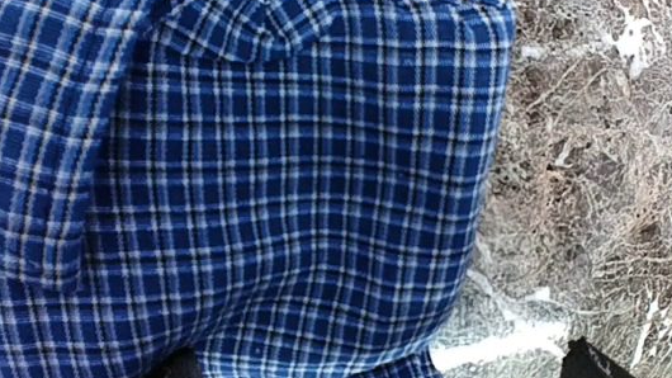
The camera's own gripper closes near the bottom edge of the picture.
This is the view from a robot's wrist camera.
EE vertical move in image to aim at the shirt at 232,156: Up.
sideways offset of the shirt at 232,156 from fingertips: 31 mm left.
TCP to the shirt at 232,156 along tool axis: 15 mm.
